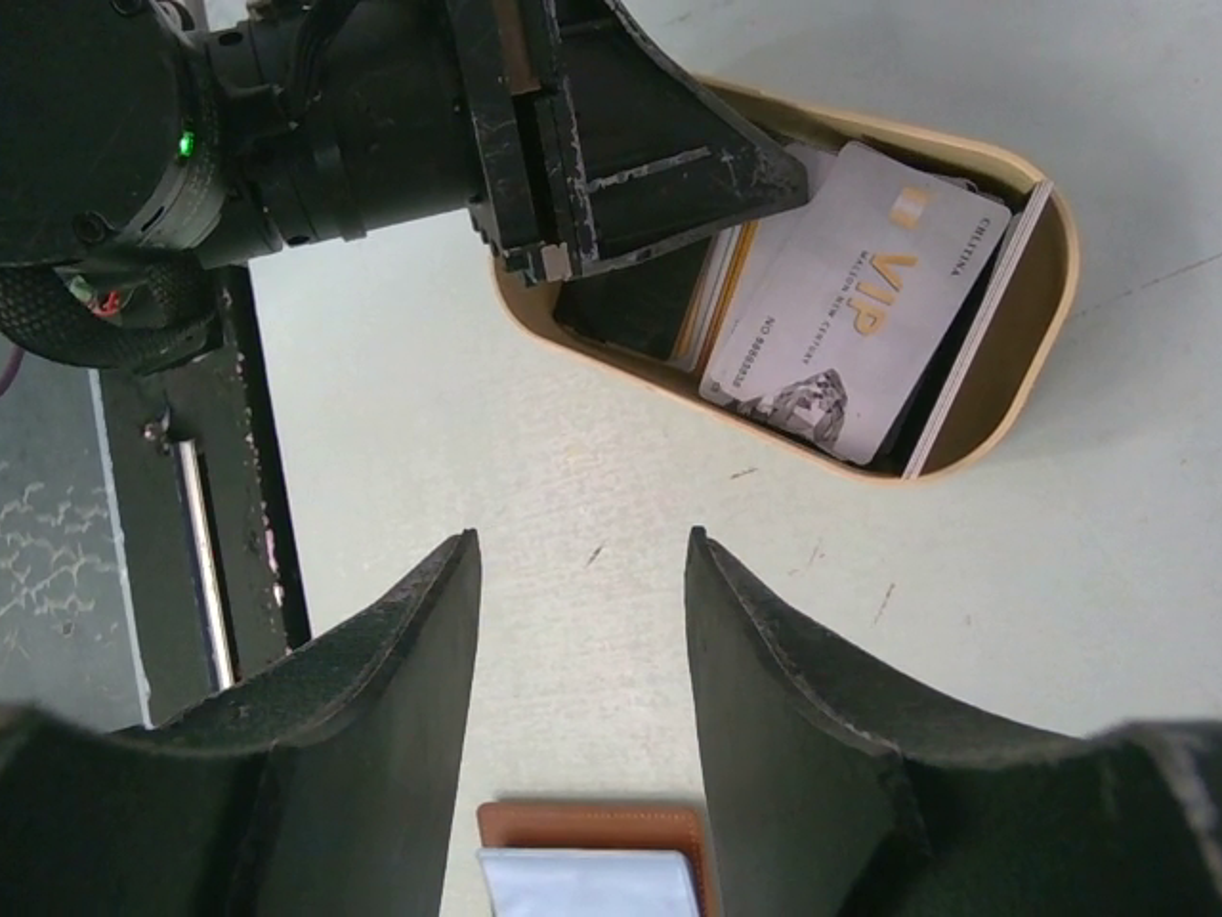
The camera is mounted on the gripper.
so where's the whitish VIP card relative to the camera? x, y, z please, in metres, axes x right, y down, z forward.
(0.083, -0.049, 0.257)
